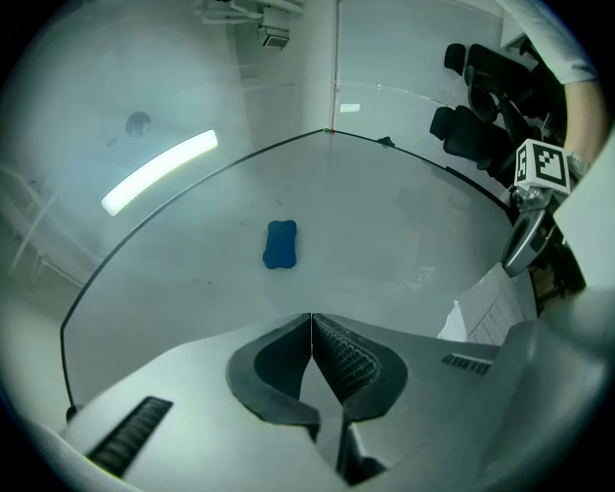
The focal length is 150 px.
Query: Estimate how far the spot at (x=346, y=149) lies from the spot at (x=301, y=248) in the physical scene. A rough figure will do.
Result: Estimated: 44cm.
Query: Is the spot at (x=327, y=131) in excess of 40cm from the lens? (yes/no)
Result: Yes.
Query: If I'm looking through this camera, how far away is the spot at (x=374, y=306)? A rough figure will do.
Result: Roughly 16cm from the viewpoint.
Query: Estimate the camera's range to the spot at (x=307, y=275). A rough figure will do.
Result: That's 18cm.
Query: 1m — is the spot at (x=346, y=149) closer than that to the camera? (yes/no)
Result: Yes.
